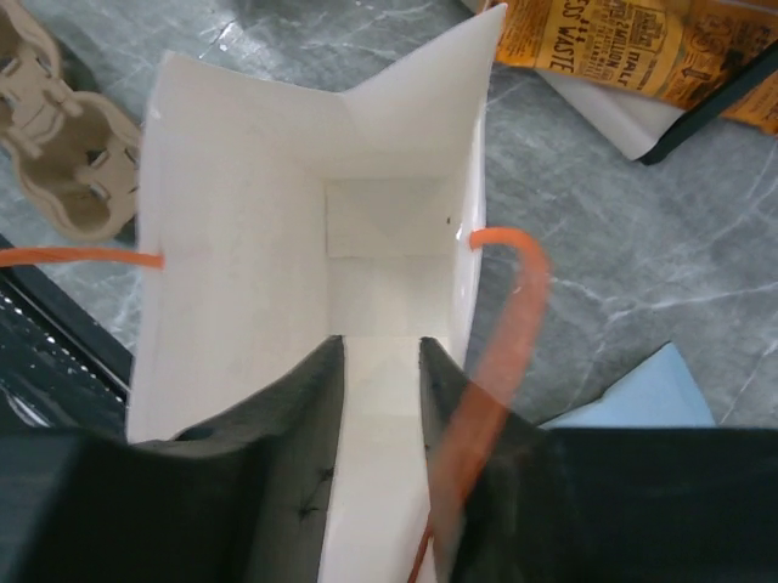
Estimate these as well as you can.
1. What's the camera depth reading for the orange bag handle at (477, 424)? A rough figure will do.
8 cm.
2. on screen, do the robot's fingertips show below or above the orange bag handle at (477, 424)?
Above.
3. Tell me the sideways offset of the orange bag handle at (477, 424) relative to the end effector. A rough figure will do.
2 cm to the right.
